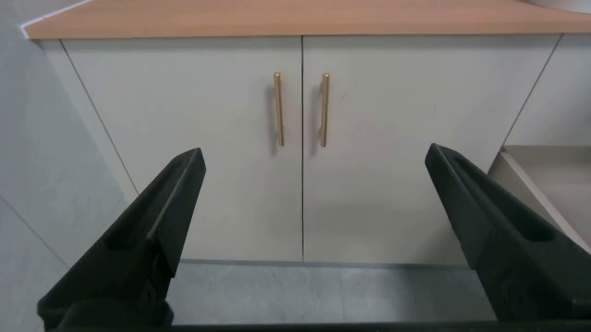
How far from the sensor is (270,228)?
783mm

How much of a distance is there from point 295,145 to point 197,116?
19.5cm

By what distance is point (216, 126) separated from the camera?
57.4 centimetres

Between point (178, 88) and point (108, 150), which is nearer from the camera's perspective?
point (178, 88)

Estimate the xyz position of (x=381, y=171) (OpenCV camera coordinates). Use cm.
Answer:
(18.3, 0.0, 63.8)

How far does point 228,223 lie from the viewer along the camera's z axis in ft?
2.530

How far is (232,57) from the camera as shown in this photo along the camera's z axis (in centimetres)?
48.2

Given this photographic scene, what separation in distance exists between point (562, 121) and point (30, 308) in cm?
98.8

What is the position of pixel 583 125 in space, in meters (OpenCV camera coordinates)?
(0.540, -0.088, 0.551)

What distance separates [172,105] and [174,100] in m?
0.014

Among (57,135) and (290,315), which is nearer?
(57,135)

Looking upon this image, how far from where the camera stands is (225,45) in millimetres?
469

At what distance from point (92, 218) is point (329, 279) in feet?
2.203

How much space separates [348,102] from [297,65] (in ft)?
0.372

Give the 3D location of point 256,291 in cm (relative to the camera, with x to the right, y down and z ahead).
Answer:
(-12.4, 37.2, 92.5)

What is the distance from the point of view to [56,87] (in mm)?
517

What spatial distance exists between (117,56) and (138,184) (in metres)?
0.308

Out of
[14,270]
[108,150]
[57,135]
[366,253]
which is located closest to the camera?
[14,270]

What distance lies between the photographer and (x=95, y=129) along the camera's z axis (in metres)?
0.590

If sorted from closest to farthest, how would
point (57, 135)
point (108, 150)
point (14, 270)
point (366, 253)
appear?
1. point (14, 270)
2. point (57, 135)
3. point (108, 150)
4. point (366, 253)

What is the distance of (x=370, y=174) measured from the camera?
64.5 cm

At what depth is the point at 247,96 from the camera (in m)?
0.529

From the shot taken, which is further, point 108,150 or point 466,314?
point 466,314
